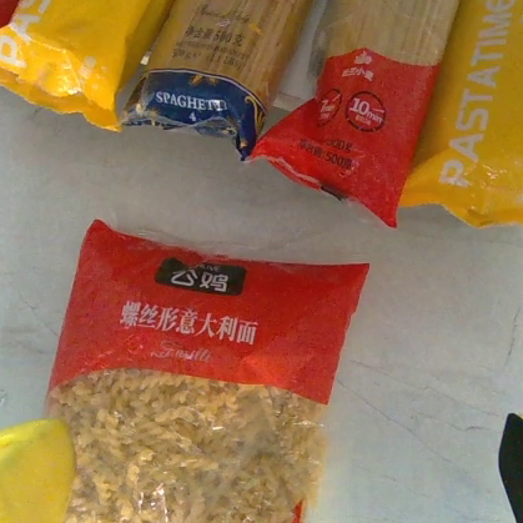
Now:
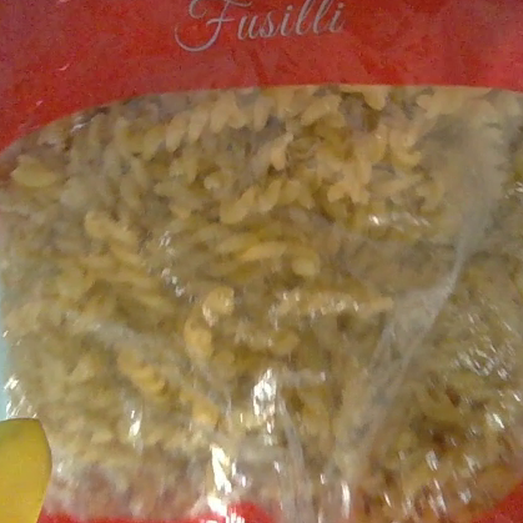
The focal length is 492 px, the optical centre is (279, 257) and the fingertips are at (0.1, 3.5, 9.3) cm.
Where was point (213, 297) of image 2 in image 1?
[143, 454]
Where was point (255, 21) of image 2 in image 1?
[182, 352]
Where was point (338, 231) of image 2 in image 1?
[202, 432]
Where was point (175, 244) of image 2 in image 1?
[133, 427]
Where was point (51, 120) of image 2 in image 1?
[95, 370]
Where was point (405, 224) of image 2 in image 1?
[230, 432]
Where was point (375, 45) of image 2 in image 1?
[220, 367]
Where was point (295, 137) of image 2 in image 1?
[190, 391]
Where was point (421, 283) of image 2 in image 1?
[233, 459]
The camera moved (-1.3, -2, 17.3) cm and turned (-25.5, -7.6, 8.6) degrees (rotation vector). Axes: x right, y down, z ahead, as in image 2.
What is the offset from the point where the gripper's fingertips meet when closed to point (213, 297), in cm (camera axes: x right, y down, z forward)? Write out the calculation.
Match in image 1: (143, 454)
Lens distortion: too large to triangulate
Depth ≈ 10.6 cm
Right of the camera = (x − centre x) × depth ÷ focal length = (213 − 279) × 10.6 ÷ 492 = -1.4 cm
Down from the camera = (y − centre y) × depth ÷ focal length = (297 − 257) × 10.6 ÷ 492 = 0.9 cm
Offset = (right, down, depth) − fingertips = (-1.4, 0.9, 10.6) − (0.1, 3.5, 9.3) = (-1.5, -2.6, 1.3) cm
Between the fingers? no
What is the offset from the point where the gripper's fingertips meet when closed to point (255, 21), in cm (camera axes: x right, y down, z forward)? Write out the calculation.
Match in image 1: (182, 352)
Lens distortion: small
Without the rotation = (182, 352) rotated by (25.5, 7.6, -8.6) degrees = (247, 139)
Shift in y = 139 − 21 = 118 px
Pixels from centre = 139 − 257 = -118 px
Depth = (focal length × move down − pixels from centre × move ahead) ÷ shift = (492 × (-2) − (-118) × 17.3) ÷ 118 = (-984 − (-2041.4)) ÷ 118 = 1057.4 ÷ 118 = 9.0 cm
Right of the camera = (x − centre x) × depth ÷ focal length = (255 − 279) × 9.0 ÷ 492 = -0.4 cm
Down from the camera = (y − centre y) × depth ÷ focal length = (21 − 257) × 9.0 ÷ 492 = -4.3 cm
Offset = (right, down, depth) − fingertips = (-0.4, -4.3, 9.0) − (0.1, 3.5, 9.3) = (-0.5, -7.8, -0.3) cm
Between the fingers? no
